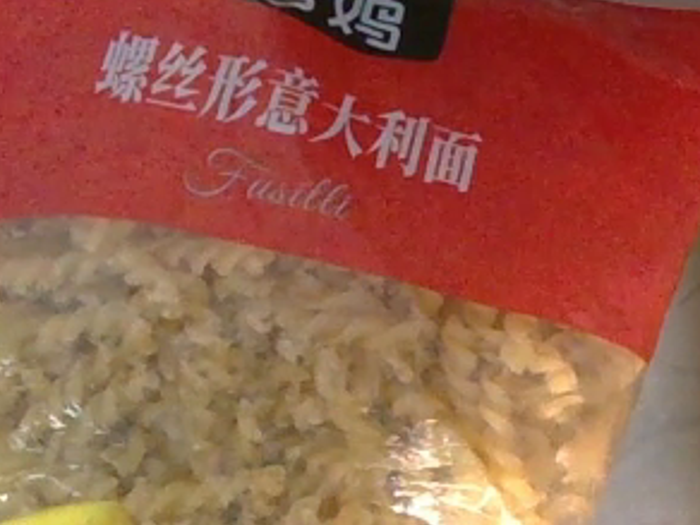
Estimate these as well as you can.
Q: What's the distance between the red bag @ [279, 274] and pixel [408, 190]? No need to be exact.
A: 3 cm
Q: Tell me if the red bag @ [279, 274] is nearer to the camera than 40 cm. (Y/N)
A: Y
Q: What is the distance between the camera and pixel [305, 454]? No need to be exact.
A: 18 cm
